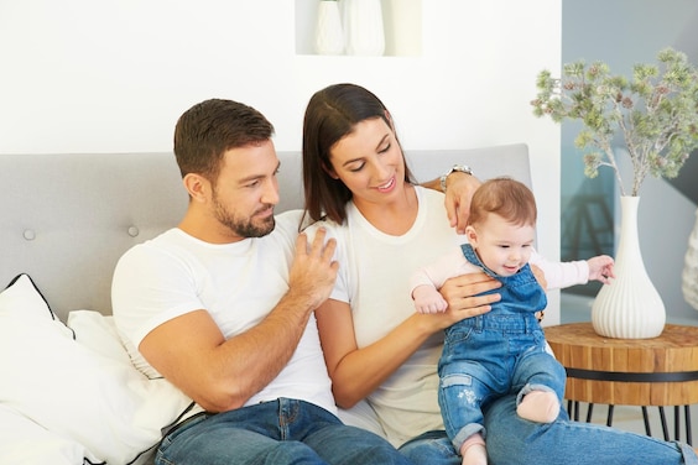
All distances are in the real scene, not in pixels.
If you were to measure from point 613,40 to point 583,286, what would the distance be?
1256 millimetres

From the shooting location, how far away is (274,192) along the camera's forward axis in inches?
78.7

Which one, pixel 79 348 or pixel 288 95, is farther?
pixel 288 95

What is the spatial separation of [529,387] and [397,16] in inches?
60.2

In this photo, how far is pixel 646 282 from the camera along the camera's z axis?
260 centimetres

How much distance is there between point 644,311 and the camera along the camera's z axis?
2566 millimetres

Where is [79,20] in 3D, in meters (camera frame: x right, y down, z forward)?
(-0.66, -0.52, 2.40)

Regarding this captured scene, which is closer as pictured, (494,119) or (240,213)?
(240,213)

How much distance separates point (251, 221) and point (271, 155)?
0.48 ft

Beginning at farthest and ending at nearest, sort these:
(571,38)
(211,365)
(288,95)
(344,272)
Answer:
(571,38) → (288,95) → (344,272) → (211,365)

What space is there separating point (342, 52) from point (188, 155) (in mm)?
995

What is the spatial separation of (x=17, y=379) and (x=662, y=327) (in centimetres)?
166

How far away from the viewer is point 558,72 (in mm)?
3073

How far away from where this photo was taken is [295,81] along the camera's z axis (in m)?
2.69

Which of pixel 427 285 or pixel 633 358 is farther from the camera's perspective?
pixel 633 358

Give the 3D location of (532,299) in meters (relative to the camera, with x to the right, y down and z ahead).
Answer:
(0.38, 0.14, 2.01)

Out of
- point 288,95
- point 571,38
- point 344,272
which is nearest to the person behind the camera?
point 344,272

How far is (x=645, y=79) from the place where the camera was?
254 centimetres

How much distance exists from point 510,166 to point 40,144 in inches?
48.3

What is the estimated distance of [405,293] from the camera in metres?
2.15

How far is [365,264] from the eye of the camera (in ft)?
7.07

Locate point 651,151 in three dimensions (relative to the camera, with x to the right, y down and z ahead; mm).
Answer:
(813, -218, 2615)

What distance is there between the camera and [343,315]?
213 centimetres
